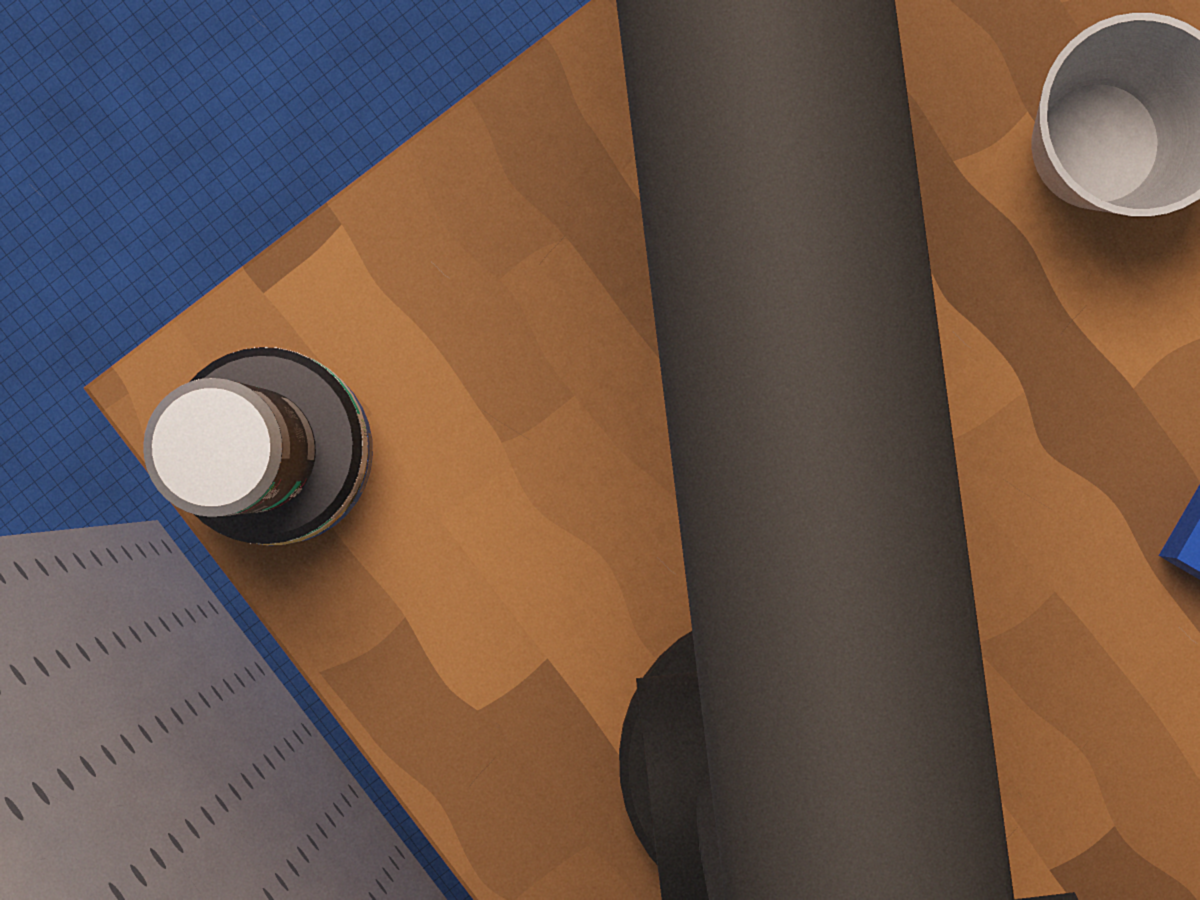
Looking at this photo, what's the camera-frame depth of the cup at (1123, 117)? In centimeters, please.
125.1 centimeters
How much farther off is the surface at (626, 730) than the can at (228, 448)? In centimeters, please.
17.1 centimeters
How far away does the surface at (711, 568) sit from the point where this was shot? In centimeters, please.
75.6 centimeters
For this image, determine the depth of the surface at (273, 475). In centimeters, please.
105.3 centimeters
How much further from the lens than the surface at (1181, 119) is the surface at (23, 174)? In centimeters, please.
97.1 centimeters
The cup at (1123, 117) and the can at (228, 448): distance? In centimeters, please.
45.5 centimeters
